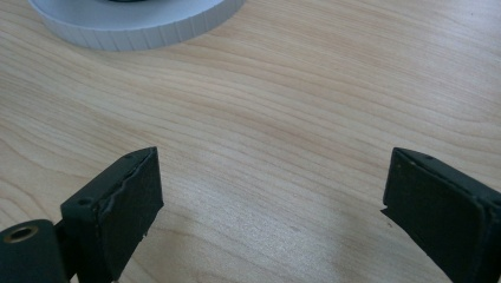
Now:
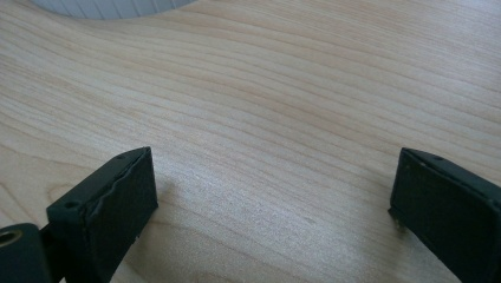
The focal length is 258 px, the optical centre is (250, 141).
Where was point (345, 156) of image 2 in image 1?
[326, 173]
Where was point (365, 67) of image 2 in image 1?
[346, 96]
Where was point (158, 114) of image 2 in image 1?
[166, 136]
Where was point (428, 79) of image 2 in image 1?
[399, 107]
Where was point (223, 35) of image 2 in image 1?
[223, 67]
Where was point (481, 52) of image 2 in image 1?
[445, 84]
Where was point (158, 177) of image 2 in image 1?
[165, 189]
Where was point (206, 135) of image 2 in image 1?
[207, 154]
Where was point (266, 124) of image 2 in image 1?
[259, 145]
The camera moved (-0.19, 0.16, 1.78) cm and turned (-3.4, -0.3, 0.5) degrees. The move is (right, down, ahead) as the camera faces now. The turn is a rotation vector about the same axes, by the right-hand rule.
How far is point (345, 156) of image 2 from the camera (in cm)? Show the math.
In image 1: (326, 173)
Lens distortion: small
Without the rotation = (326, 173) rotated by (3.4, 0.3, -0.5) degrees = (327, 157)
Disparity in x = 327 - 345 = -18 px
Pixels from centre = 327 - 250 = 77 px
Depth = (focal length * move right - pixels from centre * move ahead) / disparity = (258 * (-0.19) - 77 * 1.78) / (-18) = (-49.02 - 137.06) / (-18) = -186.08 / (-18) = 10.3 cm
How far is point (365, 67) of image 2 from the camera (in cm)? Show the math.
In image 1: (346, 96)
Lens distortion: small
Without the rotation = (346, 96) rotated by (3.4, 0.3, -0.5) degrees = (348, 79)
Disparity in x = 348 - 365 = -17 px
Pixels from centre = 348 - 250 = 98 px
Depth = (focal length * move right - pixels from centre * move ahead) / disparity = (258 * (-0.19) - 98 * 1.78) / (-17) = (-49.02 - 174.44) / (-17) = -223.46 / (-17) = 13.1 cm
